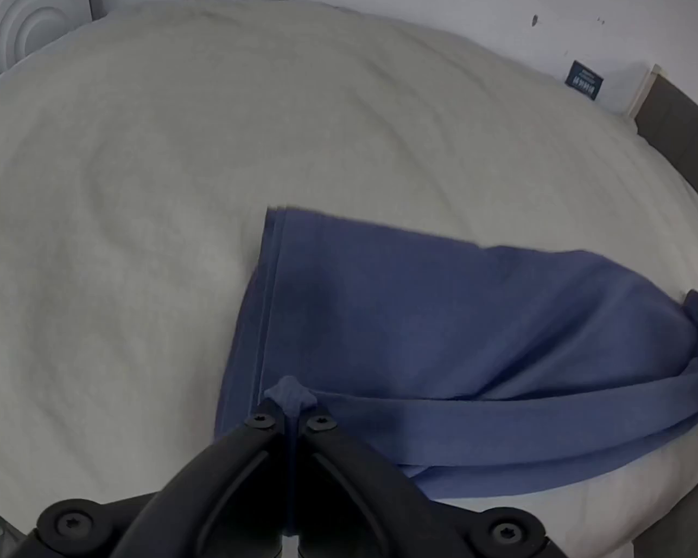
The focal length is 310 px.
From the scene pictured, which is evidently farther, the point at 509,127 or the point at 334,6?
the point at 334,6

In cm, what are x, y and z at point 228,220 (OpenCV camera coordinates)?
(-6.9, -3.4, 16.6)

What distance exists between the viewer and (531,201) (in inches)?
9.65

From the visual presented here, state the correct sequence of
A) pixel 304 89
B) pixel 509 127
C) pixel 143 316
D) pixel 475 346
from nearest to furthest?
pixel 143 316
pixel 475 346
pixel 304 89
pixel 509 127

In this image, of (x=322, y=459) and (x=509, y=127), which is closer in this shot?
(x=322, y=459)

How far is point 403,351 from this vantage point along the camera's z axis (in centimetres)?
14.3

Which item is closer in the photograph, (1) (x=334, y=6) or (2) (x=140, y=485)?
(2) (x=140, y=485)

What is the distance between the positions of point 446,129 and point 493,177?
2.78 inches

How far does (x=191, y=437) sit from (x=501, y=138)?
378 mm

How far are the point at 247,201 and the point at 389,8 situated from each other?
40.28 inches

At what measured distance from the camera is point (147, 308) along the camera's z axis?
128 millimetres

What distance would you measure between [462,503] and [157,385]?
0.15 metres

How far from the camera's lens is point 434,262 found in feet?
0.55

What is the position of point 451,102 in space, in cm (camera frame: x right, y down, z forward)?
(13.2, -20.9, 32.4)

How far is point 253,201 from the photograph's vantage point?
0.18 meters

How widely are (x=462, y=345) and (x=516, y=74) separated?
78.0 centimetres

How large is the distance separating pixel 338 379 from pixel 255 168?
0.15 meters

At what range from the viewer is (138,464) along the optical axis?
9.3 centimetres

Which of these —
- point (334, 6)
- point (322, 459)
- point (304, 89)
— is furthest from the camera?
point (334, 6)

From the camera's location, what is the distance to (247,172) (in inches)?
7.49

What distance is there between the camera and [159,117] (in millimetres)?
209

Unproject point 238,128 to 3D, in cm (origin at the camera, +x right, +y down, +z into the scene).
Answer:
(-8.6, -12.1, 21.6)

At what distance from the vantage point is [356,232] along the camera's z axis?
165 millimetres
